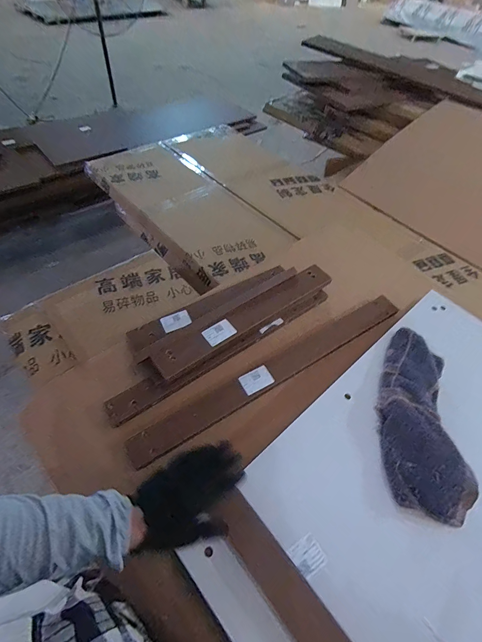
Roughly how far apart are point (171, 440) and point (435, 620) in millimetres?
429

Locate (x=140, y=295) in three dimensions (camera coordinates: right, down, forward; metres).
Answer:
(-0.241, -0.060, 0.749)

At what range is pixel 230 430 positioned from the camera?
56.7cm

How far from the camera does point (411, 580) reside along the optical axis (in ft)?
1.359

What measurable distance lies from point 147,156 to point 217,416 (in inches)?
38.39

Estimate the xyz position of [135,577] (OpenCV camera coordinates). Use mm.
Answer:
(-133, 323, 394)

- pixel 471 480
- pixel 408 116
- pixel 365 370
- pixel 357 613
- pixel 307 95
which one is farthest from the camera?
pixel 307 95

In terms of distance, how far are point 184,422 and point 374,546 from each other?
0.339 metres

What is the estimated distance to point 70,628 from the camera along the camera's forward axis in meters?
0.223

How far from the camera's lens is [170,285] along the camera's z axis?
2.540 ft

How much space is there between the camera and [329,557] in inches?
16.80

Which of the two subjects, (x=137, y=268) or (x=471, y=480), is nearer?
(x=471, y=480)

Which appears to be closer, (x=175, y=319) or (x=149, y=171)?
(x=175, y=319)

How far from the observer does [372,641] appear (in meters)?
0.381

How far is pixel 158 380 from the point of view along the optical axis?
0.577m

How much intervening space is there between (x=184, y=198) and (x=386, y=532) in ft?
3.185

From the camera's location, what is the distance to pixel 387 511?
1.496ft

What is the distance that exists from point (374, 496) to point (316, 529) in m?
0.101

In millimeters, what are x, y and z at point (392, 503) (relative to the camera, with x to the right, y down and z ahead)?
(223, 269, 461)

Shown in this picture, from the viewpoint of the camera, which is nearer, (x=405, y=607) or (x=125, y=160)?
(x=405, y=607)

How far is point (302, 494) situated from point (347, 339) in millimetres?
333

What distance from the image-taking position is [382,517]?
1.485 feet

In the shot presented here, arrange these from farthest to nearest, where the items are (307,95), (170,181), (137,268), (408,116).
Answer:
(307,95)
(408,116)
(170,181)
(137,268)
